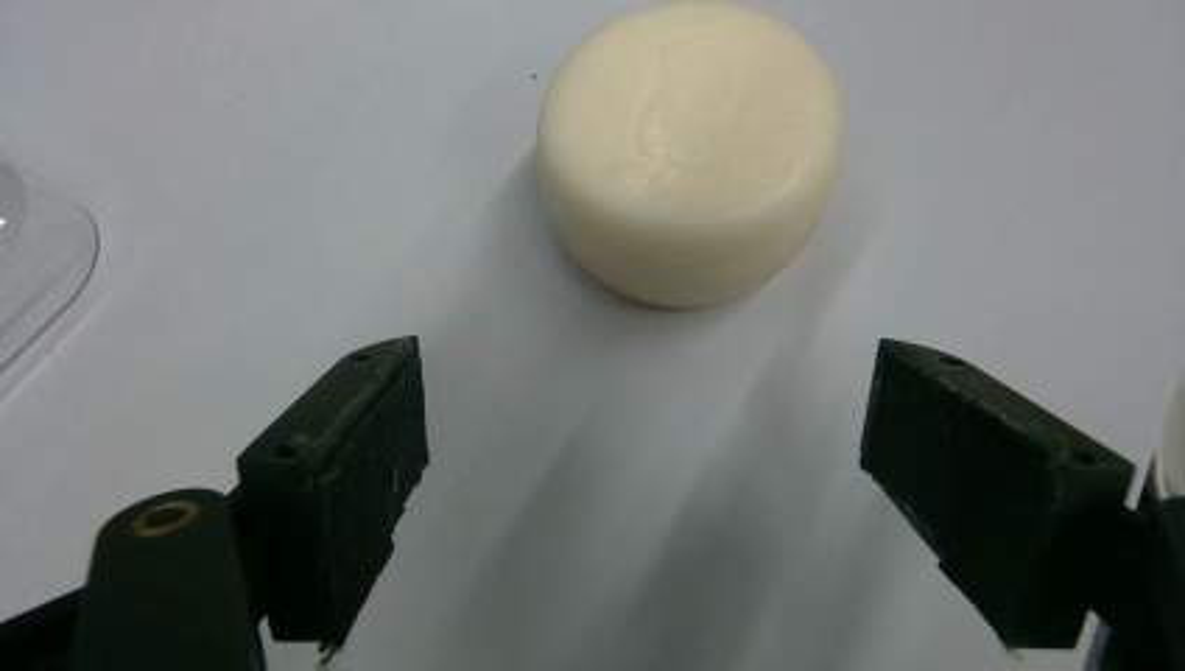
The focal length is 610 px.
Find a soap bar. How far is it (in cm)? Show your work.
Position in the image: (688, 149)
Endpoints: (538, 155), (839, 155)
Size in pixels = 839 − 538 = 301 px
Actual size ≈ 6.1 cm
Distance from the camera = focal length × actual size ÷ size in pixels = 610 × 6.1 ÷ 301 = 12.4 cm
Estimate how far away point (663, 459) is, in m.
0.137
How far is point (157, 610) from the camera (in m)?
0.051
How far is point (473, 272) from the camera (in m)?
0.156
